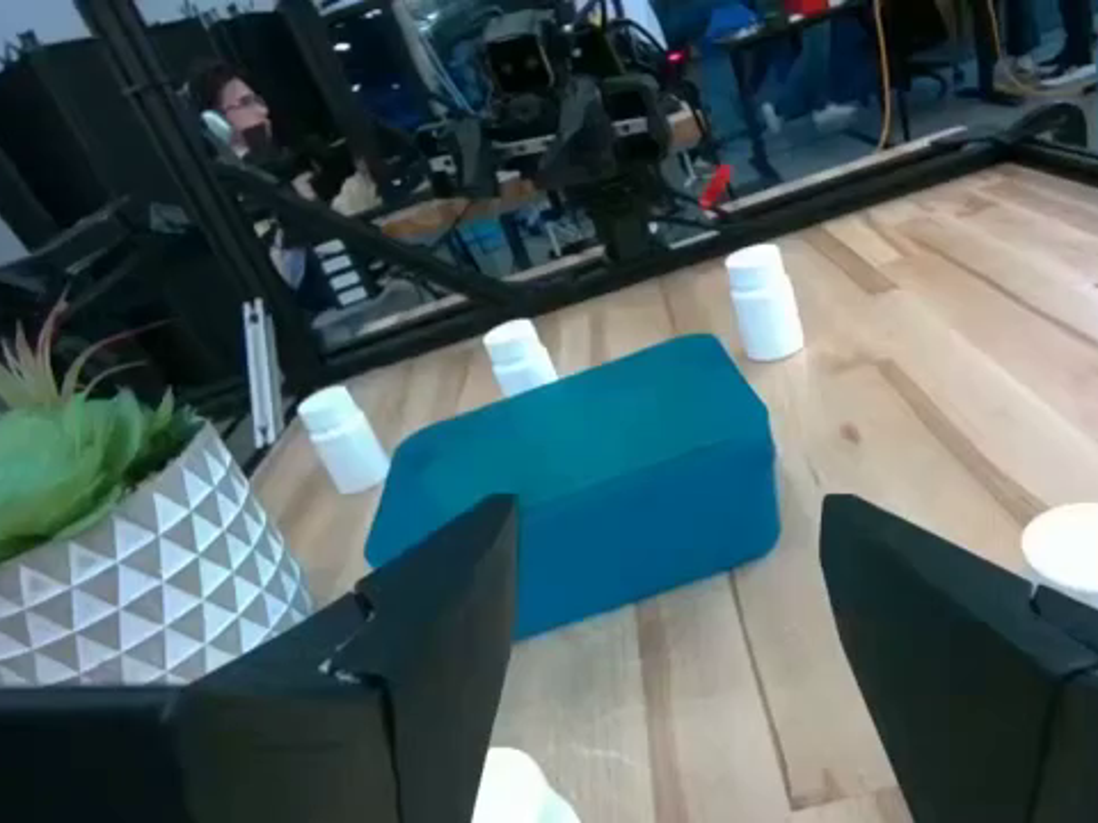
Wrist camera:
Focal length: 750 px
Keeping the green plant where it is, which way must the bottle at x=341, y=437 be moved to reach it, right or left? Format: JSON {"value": "left"}
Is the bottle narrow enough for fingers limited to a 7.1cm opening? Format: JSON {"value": true}
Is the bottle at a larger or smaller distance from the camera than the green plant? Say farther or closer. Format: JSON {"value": "farther"}
